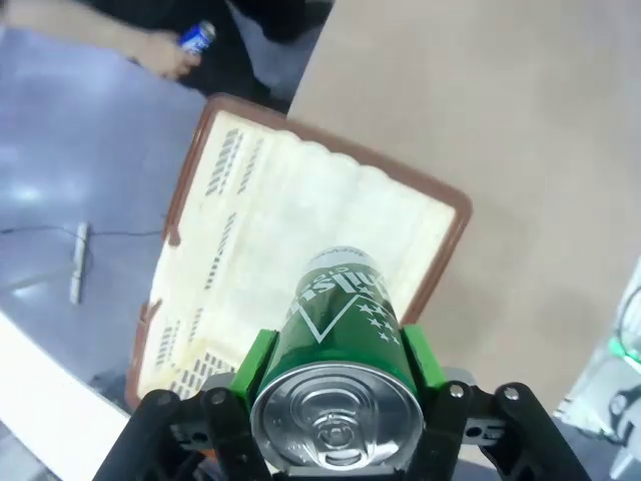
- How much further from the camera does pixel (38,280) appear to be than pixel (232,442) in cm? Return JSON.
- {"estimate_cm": 157.7}
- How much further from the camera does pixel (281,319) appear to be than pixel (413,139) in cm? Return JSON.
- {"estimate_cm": 7.8}
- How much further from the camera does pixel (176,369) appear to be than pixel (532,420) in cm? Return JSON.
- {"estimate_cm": 40.1}
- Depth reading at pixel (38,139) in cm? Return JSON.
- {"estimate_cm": 161.0}
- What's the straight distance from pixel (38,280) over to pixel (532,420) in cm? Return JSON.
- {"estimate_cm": 231.2}
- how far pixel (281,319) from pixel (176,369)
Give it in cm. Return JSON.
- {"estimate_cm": 17.6}
